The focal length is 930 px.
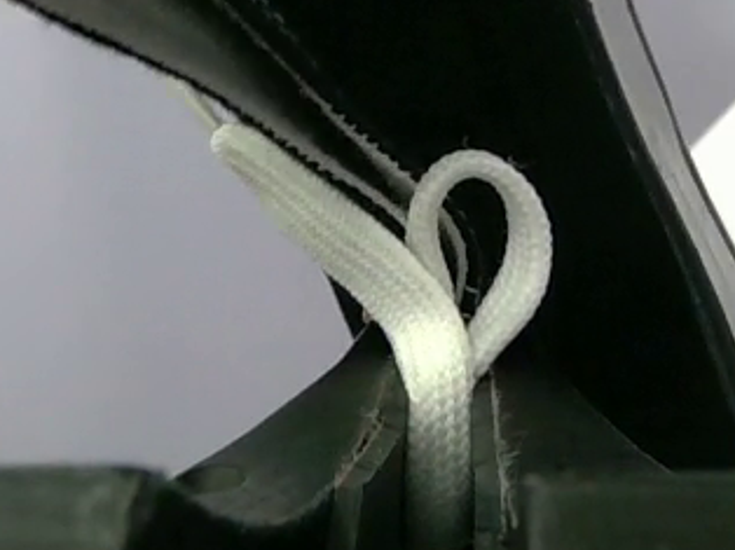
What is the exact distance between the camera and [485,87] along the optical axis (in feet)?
0.372

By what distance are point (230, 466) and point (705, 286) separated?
7.5cm

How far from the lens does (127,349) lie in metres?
0.697

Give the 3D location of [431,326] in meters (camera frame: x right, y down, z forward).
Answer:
(0.008, 0.006, 0.107)

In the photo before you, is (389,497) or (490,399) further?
(490,399)

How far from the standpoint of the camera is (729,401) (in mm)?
131

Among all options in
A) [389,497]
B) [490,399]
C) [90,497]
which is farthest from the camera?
[490,399]

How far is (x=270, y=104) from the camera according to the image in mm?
110

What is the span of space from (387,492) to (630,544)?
0.039 metres

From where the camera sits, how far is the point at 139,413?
2.334ft

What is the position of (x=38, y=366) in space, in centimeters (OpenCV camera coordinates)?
(-22.5, 6.1, 68.3)

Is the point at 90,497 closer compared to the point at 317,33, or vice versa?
the point at 90,497

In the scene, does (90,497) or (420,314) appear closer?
(90,497)

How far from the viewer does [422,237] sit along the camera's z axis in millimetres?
115

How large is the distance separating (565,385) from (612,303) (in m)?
0.032

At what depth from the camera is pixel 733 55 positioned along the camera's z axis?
2.087 ft

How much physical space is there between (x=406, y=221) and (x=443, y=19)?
0.083 ft

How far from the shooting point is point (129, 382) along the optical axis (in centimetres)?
70.4

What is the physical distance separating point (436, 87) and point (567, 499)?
8.5cm

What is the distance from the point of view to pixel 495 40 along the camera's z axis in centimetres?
11.1

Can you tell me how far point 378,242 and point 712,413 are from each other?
0.058m

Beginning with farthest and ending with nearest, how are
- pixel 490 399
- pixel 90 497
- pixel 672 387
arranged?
pixel 672 387
pixel 490 399
pixel 90 497

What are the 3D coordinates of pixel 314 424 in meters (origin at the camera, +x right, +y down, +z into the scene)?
(-0.005, 0.014, 0.090)
